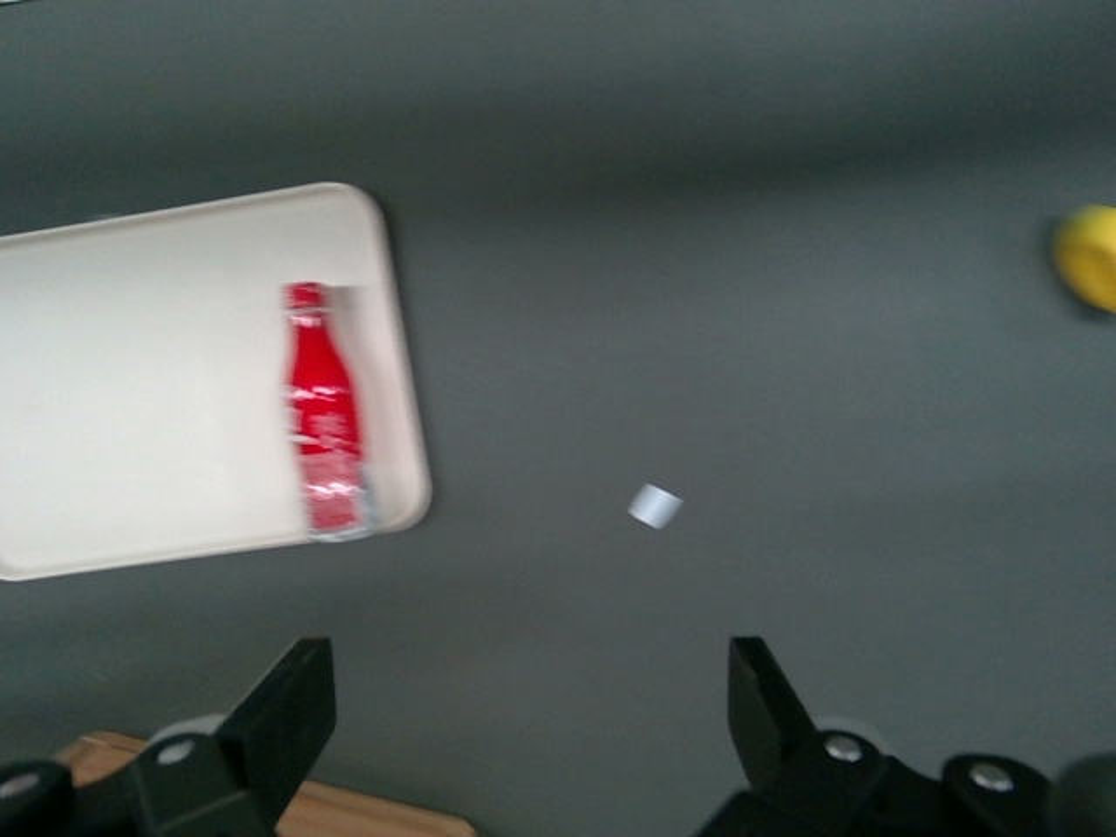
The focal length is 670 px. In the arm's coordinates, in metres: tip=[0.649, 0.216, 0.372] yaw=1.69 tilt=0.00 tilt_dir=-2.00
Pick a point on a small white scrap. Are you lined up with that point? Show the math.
Small white scrap: pixel (653, 504)
Going straight down, the gripper lands at: (558, 426)
Error right in the image ~ 0.074 m
Error up in the image ~ -0.064 m
Image right, in the arm's axes = (cos(yaw), sin(yaw)) = (cos(1.69), sin(1.69)) = (-0.119, 0.993)
Image up, in the arm's axes = (-sin(yaw), cos(yaw)) = (-0.993, -0.119)
Move = error right * image right + error up * image up = 0.074 * (-0.119, 0.993) + (-0.064) * (-0.993, -0.119) = (0.055, 0.081) m
Goal = tip + move = (0.649, 0.216) + (0.055, 0.081) = (0.704, 0.297) m
Length of the move = sqrt(0.055**2 + 0.081**2) = 0.098 m
Lined up (within 0.02 m)? 0.098 >= 0.02, so no
